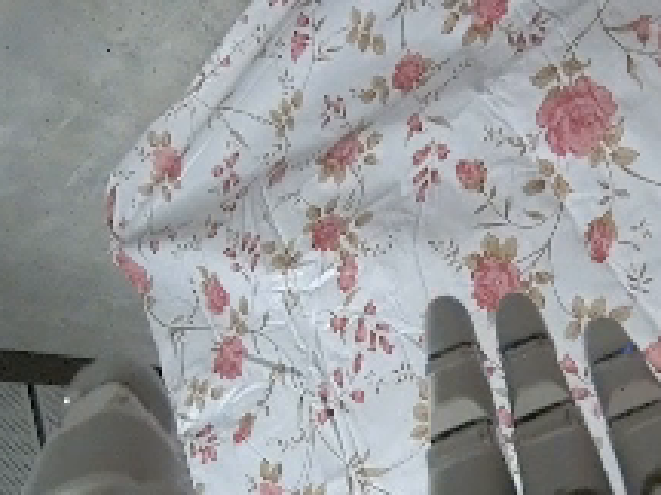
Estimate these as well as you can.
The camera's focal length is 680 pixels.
Depth-wise, of pixel (197, 84) and pixel (322, 484), the nearer is pixel (322, 484).
Straight-line distance, pixel (485, 276) to pixel (347, 459): 255 mm.
How much farther pixel (237, 478) is than pixel (485, 276) from the camera: 170 mm.
